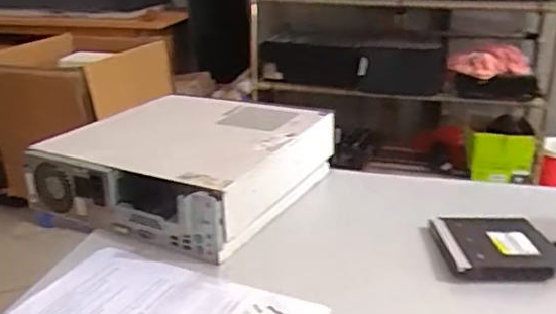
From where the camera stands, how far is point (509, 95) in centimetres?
252.8

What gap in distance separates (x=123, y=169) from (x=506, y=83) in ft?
7.02

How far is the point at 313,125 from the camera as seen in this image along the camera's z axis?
2.876 feet

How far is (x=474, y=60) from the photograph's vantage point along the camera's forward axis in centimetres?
255.8

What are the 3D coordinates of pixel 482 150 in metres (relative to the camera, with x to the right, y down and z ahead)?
(0.904, -0.027, 2.499)

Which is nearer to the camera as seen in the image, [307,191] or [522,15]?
[307,191]

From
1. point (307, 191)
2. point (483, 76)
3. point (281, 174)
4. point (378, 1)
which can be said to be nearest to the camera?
point (281, 174)

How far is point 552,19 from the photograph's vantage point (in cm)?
256.1

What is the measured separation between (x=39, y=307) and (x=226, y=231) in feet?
0.73

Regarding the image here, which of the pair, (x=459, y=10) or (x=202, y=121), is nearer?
(x=202, y=121)

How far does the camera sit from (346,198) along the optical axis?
889mm

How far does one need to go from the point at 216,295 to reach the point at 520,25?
2.52 metres

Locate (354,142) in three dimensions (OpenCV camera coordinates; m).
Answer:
(0.371, -0.068, 2.747)

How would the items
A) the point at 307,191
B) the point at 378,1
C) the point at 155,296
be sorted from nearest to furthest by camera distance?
the point at 155,296
the point at 307,191
the point at 378,1

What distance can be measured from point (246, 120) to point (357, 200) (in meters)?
0.22

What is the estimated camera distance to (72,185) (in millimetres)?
806

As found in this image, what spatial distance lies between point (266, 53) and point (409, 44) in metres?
0.72

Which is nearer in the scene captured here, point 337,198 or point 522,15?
point 337,198

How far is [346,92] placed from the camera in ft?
9.22

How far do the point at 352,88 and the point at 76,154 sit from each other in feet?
6.50

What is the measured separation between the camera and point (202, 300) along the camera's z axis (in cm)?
62.1

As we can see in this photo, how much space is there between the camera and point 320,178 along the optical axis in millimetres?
918

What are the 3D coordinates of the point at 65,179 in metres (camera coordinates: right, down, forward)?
(-0.302, 0.032, 0.807)
